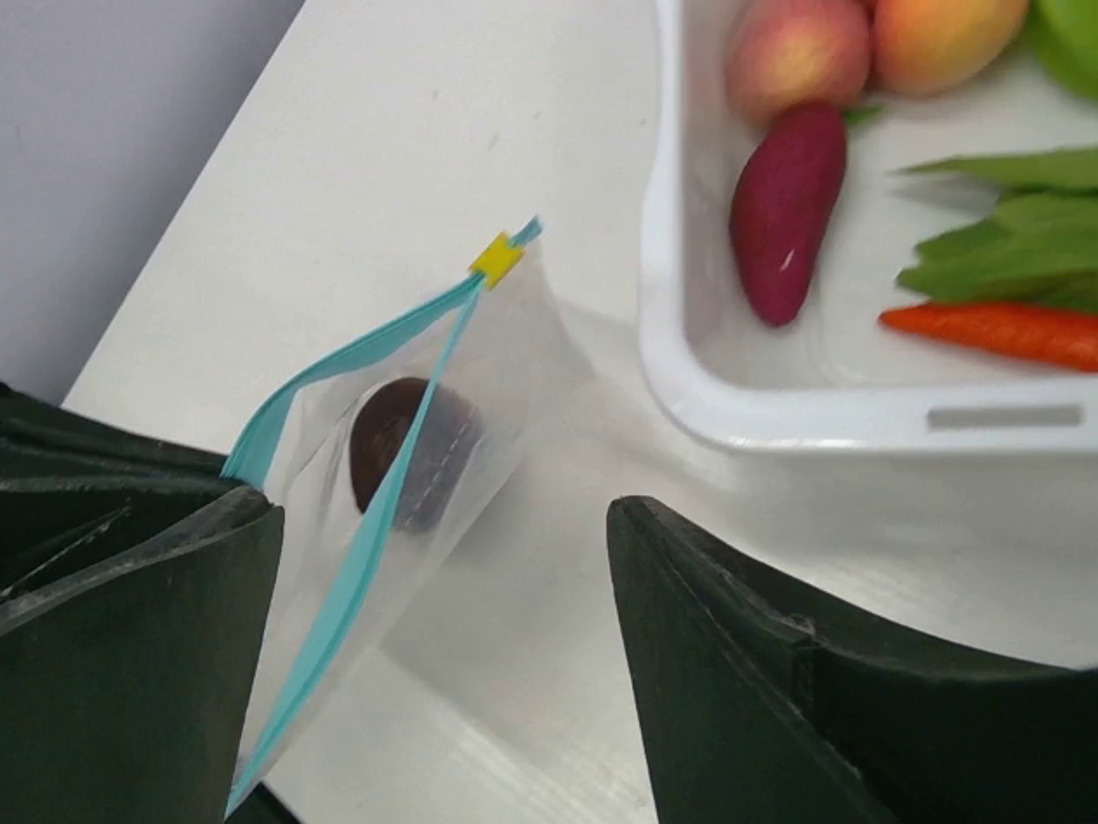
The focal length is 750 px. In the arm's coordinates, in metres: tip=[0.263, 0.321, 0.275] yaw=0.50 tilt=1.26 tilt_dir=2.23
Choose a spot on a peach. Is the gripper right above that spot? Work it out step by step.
Peach: at (958, 44)
Going straight down, the gripper lands at: (685, 613)
Error right in the image ~ 0.161 m
Error up in the image ~ 0.249 m
Image right, in the arm's axes = (cos(yaw), sin(yaw)) = (cos(0.50), sin(0.50)) = (0.878, 0.479)
Image up, in the arm's axes = (-sin(yaw), cos(yaw)) = (-0.479, 0.878)
Move = error right * image right + error up * image up = 0.161 * (0.878, 0.479) + 0.249 * (-0.479, 0.878) = (0.022, 0.296) m
Target = tip + move = (0.263, 0.321) + (0.022, 0.296) = (0.285, 0.617) m
Length of the move = sqrt(0.022**2 + 0.296**2) = 0.297 m
Lined up (within 0.02 m)? 0.297 >= 0.02, so no
